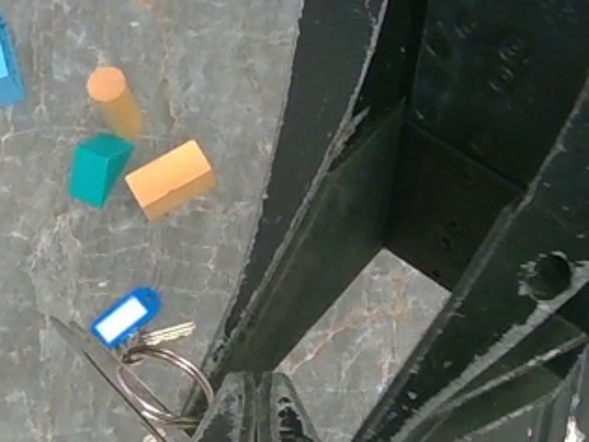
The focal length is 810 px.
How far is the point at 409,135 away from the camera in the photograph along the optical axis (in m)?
0.194

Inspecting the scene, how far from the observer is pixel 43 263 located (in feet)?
1.671

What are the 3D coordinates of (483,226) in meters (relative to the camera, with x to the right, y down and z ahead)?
(0.046, 0.002, 0.198)

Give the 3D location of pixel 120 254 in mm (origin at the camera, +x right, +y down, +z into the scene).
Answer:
(-111, 22, 509)

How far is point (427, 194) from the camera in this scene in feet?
0.669

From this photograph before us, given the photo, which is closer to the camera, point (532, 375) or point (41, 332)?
point (532, 375)

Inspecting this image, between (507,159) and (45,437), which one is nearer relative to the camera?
(507,159)

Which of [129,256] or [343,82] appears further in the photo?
[129,256]

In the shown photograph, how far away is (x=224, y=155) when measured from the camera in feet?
1.743

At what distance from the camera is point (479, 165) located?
0.608 feet

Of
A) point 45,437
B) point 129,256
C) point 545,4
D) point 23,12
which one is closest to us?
point 545,4

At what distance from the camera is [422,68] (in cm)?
17.9

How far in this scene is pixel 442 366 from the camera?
0.161 meters

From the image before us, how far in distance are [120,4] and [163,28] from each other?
0.038 meters

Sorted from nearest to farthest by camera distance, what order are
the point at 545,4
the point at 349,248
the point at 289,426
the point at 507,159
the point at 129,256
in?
1. the point at 289,426
2. the point at 545,4
3. the point at 507,159
4. the point at 349,248
5. the point at 129,256

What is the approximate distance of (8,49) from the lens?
1.798ft

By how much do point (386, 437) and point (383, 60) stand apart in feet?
0.254

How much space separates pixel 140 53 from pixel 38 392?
240 millimetres

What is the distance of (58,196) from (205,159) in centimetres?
9.9

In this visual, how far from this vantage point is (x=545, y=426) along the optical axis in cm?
45.7

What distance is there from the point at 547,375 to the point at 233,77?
39.1 centimetres

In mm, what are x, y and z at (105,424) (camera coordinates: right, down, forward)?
(-113, 121, 469)

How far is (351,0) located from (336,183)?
0.125 ft
